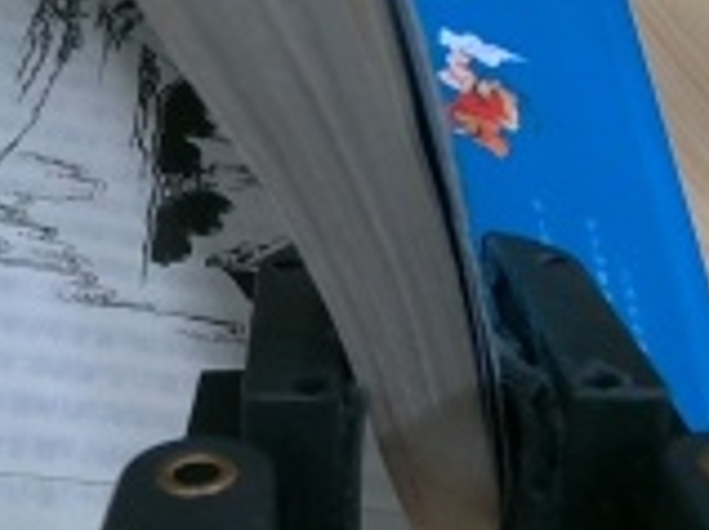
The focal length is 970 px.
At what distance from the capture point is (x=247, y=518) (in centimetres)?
6.9

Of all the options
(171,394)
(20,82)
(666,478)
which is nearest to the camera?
(666,478)

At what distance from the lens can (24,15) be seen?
0.20 meters

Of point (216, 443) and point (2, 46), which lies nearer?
point (216, 443)

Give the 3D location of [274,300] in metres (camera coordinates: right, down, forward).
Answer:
(-0.008, 0.004, 0.098)

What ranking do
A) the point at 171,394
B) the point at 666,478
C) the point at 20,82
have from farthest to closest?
1. the point at 20,82
2. the point at 171,394
3. the point at 666,478

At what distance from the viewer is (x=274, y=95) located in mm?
74

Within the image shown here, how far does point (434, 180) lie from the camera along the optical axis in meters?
0.08

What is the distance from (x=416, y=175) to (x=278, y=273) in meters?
0.04

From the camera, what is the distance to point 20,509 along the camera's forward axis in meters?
0.13

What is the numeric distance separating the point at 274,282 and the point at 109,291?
0.07m

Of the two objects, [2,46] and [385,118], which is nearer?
[385,118]

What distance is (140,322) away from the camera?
0.547 feet

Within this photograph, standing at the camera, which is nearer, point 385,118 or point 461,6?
point 385,118

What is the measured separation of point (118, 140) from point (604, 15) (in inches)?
4.66

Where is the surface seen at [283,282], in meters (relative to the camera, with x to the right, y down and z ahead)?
(-0.008, 0.002, 0.105)

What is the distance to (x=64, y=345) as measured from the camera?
16.2 centimetres

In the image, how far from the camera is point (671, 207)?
19.8 cm

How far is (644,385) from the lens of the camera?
80 mm

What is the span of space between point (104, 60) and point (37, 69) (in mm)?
13

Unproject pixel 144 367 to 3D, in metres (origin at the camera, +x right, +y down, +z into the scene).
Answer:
(-0.035, 0.017, 0.161)

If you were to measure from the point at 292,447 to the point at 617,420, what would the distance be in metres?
0.03

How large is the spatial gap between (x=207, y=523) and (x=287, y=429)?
0.54 inches
